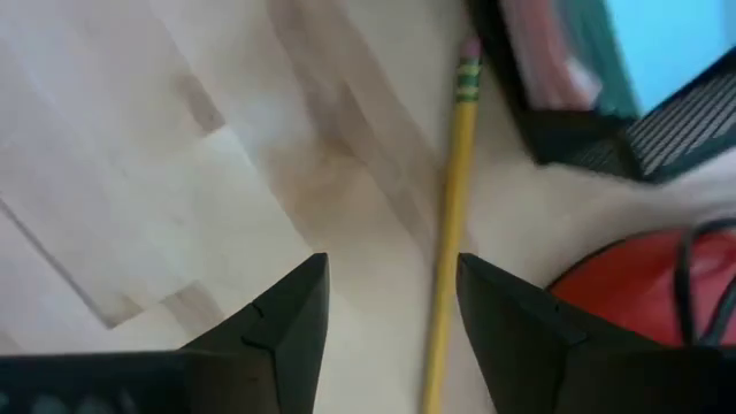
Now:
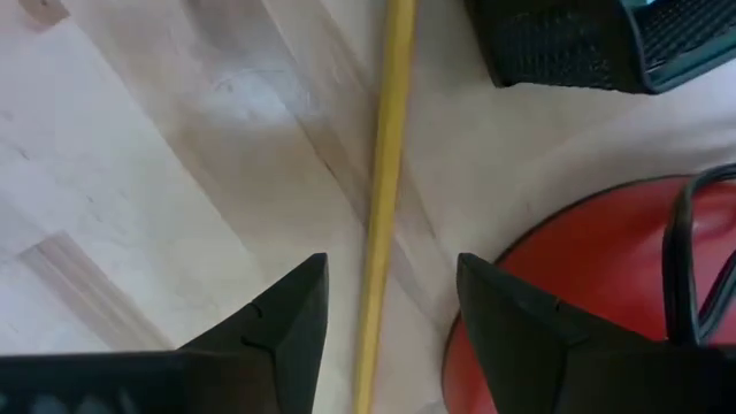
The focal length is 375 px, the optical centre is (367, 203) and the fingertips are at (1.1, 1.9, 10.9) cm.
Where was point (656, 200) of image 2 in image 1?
[662, 248]
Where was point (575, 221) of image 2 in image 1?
[598, 265]
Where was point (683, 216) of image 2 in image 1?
[684, 256]
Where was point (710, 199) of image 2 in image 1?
[707, 246]
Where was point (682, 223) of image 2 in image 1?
[684, 262]
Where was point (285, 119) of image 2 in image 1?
[374, 190]
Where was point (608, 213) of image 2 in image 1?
[625, 257]
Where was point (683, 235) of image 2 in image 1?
[685, 271]
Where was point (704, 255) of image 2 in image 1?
[705, 289]
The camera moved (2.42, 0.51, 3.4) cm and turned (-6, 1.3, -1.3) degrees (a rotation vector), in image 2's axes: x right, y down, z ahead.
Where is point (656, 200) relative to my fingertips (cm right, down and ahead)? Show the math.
In image 1: (662, 248)
Lens distortion: small
Without the rotation = (662, 248) rotated by (6, -1.3, 1.3) degrees = (646, 214)
Parallax in y = 214 - 200 = 14 px
Pixels from centre = 214 - 203 = 11 px
Depth = (focal length · move down - pixels from centre · move ahead) / parallax = (375 · 0.51 - 11 · 3.4) / 14 = (191.25 - 37.4) / 14 = 153.85 / 14 = 11.0 cm
Right of the camera = (x - centre x) · depth / focal length = (656 - 367) · 11.0 / 375 = 8.5 cm
Down from the camera = (y - centre y) · depth / focal length = (200 - 203) · 11.0 / 375 = -0.1 cm
Offset = (right, down, depth) - fingertips = (8.5, -0.1, 11.0) - (1.1, 1.9, 10.9) = (7.4, -2.0, 0.1) cm
Between the fingers? no
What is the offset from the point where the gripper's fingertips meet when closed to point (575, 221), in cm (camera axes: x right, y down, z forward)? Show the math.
In image 1: (598, 265)
Lens distortion: small, but the point shifts too little to triangulate reliably
Depth by eye ≈ 12.1 cm
Right of the camera = (x - centre x) · depth / focal length = (575 - 367) · 12.1 / 375 = 6.7 cm
Down from the camera = (y - centre y) · depth / focal length = (221 - 203) · 12.1 / 375 = 0.6 cm
Offset = (right, down, depth) - fingertips = (6.7, 0.6, 12.1) - (1.1, 1.9, 10.9) = (5.6, -1.3, 1.2) cm
Between the fingers? no
